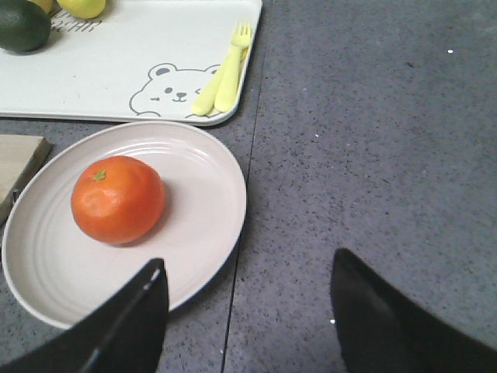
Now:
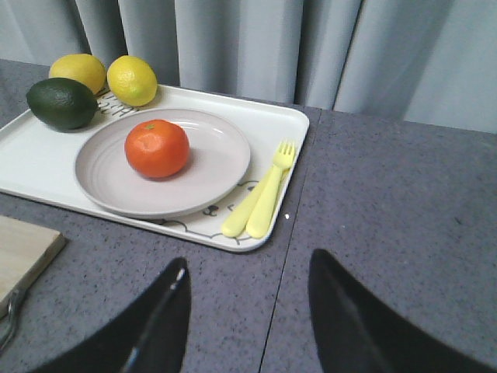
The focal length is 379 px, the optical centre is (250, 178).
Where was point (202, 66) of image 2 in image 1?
out of view
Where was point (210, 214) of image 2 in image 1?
[180, 100]
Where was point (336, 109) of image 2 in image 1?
out of view
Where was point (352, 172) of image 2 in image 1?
[309, 41]
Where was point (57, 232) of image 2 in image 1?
[40, 137]
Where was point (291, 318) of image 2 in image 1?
[265, 167]
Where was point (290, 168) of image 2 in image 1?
[248, 47]
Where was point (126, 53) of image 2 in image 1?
out of view
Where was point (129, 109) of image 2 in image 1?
[83, 23]
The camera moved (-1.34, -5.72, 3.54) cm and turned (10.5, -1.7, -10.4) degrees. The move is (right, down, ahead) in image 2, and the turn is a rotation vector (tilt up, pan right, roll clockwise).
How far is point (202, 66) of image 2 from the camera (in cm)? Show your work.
Same point in image 1: out of view, so can't triangulate
Depth by eye ≈ 59.5 cm
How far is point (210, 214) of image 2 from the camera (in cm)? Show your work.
Same point in image 1: (180, 100)
Lens distortion: small
Without the rotation = (180, 100) rotated by (-10.5, 1.7, 10.4) degrees = (202, 160)
Disparity in y = 160 - 214 = -54 px
Pixels from centre = 160 - 178 = -18 px
Depth = (focal length * move down - pixels from centre * move ahead) / disparity = (379 * (-5.72) - (-18) * 3.54) / (-54) = (-2167.88 - (-63.72)) / (-54) = -2104.16 / (-54) = 39.0 cm
